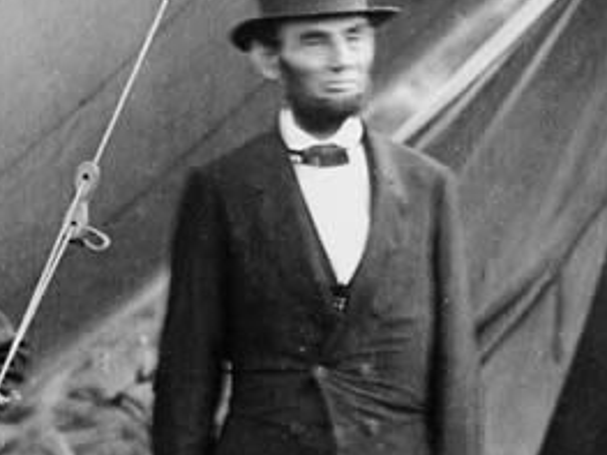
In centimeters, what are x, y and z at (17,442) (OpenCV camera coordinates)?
(-67, 50, 524)

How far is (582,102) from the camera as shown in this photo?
518cm

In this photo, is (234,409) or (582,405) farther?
(582,405)

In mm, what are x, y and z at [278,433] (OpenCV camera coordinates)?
(-46, 374, 4049)

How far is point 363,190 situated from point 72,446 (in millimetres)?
1344

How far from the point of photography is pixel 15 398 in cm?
460

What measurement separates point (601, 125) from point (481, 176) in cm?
31

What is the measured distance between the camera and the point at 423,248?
4.14 m

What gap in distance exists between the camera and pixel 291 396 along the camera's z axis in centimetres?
405

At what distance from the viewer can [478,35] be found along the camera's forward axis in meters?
5.20

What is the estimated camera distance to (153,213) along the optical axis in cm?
498

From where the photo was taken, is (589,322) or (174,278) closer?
(174,278)

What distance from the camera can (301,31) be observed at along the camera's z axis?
166 inches

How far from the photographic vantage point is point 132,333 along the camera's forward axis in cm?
522

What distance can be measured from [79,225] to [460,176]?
3.55ft

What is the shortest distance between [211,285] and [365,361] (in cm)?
32

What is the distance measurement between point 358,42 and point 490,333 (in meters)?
1.17

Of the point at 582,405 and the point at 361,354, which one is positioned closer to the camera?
the point at 361,354

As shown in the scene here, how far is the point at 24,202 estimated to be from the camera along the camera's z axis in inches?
194

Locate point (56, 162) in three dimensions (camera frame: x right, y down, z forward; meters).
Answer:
(-0.54, -0.14, 4.90)

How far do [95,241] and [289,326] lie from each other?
0.75 m
